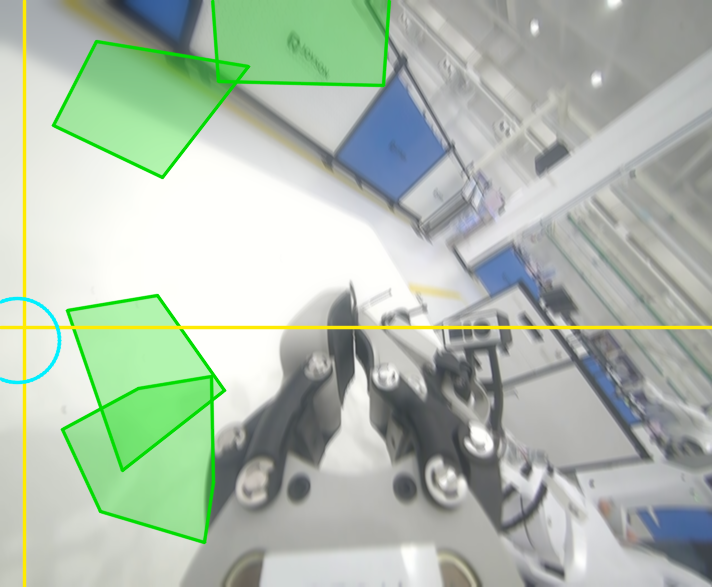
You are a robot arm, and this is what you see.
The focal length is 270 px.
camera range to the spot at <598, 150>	2.68 meters
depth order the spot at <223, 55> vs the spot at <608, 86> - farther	the spot at <608, 86>
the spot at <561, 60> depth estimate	3.30 meters
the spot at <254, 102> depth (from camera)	1.77 meters
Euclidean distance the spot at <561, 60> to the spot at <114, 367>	5.58 meters
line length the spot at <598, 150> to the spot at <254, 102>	3.54 meters
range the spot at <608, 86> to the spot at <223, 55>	4.41 meters
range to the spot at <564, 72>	3.37 meters
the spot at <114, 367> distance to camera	0.18 meters
